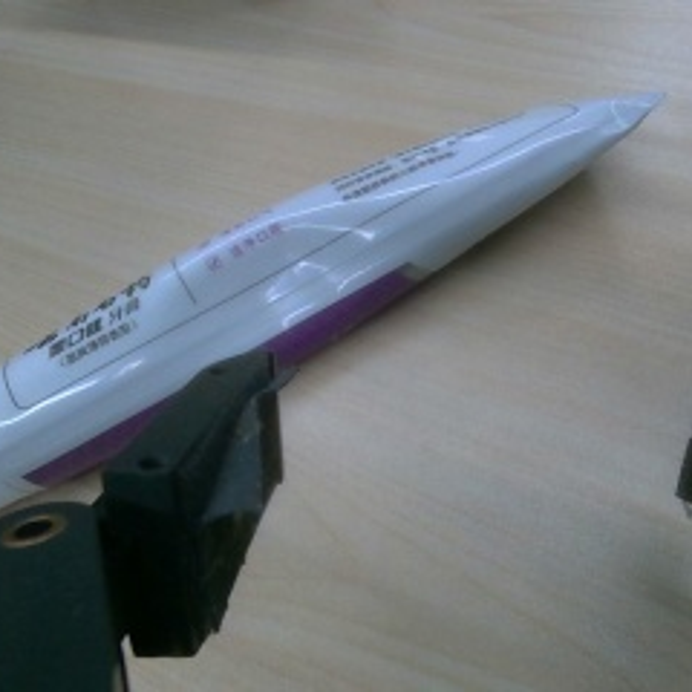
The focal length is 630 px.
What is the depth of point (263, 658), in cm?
12.7
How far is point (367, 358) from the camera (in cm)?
16.0
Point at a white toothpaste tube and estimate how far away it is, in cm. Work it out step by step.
Pixel: (269, 289)
Endpoints: (240, 226), (306, 354)
Span in the image = √((306 - 240)² + (354 - 226)²) = 144 px
Real span ≈ 3.4 cm
Distance = focal length · real span / span in the image = 630 · 3.4 / 144 = 14.9 cm
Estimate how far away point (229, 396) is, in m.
0.082
